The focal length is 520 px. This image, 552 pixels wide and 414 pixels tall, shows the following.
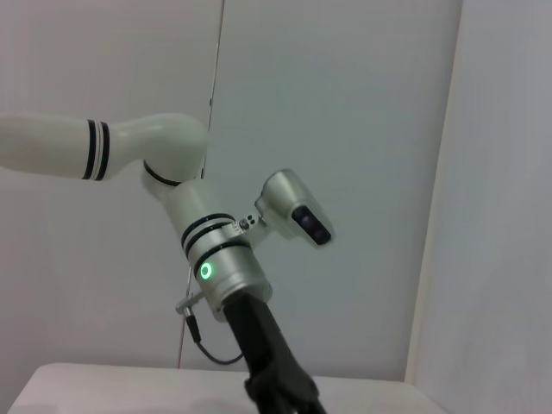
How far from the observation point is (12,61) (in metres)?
0.65

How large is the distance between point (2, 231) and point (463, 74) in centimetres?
66.1

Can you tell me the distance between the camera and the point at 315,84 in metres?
0.73

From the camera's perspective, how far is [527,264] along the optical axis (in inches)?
23.90

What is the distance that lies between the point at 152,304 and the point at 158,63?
0.32 m

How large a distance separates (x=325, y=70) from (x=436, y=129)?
7.70 inches

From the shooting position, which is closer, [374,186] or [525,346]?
[525,346]

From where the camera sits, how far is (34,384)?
0.62 meters

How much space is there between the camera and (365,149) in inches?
30.00

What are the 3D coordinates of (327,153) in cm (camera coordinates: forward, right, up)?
(74.8, 6.5, 7.8)

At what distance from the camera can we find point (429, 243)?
2.584 feet

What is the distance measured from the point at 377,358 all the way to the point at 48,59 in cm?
61.1

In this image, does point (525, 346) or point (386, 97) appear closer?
point (525, 346)

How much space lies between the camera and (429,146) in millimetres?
788

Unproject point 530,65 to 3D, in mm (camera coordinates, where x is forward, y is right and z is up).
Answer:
(648, 305, 176)

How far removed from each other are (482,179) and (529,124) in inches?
3.73

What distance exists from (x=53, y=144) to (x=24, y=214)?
11.94 inches

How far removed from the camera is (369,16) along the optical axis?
0.74 meters

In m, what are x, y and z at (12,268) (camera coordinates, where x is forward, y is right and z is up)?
(0.668, -0.341, -0.076)

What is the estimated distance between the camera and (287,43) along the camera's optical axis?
0.71 m
